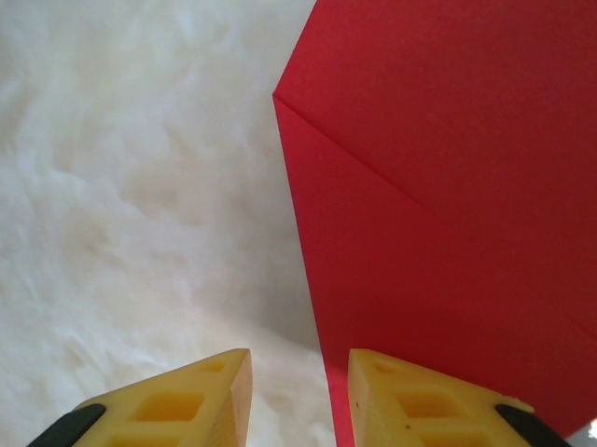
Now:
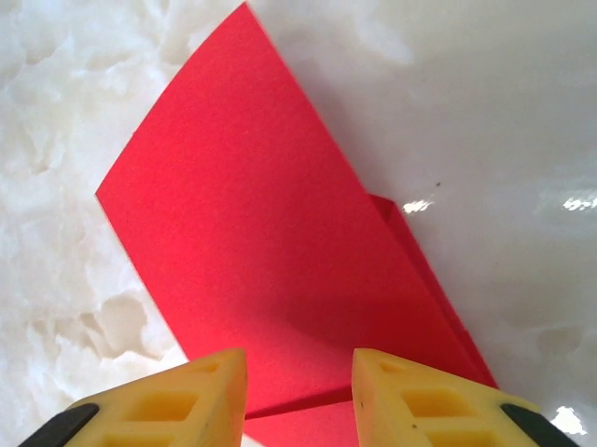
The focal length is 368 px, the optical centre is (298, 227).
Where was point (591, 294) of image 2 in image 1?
out of view
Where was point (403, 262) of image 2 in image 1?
moved
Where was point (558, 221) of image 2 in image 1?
out of view
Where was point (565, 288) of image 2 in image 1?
out of view
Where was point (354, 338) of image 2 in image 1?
moved
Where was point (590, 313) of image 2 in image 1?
out of view
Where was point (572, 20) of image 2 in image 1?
out of view
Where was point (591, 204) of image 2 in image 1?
out of view
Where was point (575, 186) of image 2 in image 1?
out of view
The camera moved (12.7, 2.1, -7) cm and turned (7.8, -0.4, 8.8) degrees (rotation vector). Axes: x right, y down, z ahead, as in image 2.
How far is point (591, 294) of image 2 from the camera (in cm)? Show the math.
In image 1: out of view, so can't triangulate
Depth by eye ≈ 8.4 cm
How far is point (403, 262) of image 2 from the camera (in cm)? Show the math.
In image 1: it moved, so can't triangulate
Depth by eye ≈ 9.2 cm
